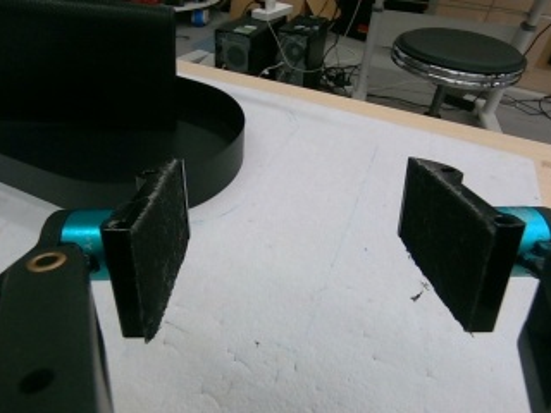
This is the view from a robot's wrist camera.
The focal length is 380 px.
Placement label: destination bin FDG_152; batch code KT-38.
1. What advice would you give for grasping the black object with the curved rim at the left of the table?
Open the gripper, place one finger on each side of the thin upright rim, and close gently.
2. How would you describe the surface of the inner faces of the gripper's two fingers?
The inner faces are black and rough, with a worn, slightly fuzzy texture.
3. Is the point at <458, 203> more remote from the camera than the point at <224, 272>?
no
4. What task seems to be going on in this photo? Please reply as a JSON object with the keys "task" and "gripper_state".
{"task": "possibly preparing to pick up or place something on the table", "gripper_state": "open and empty"}
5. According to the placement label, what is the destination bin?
Bin FDG_152
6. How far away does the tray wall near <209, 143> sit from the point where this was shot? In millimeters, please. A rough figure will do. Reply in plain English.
Looks like 304 millimetres.
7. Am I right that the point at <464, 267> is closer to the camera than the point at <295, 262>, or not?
yes
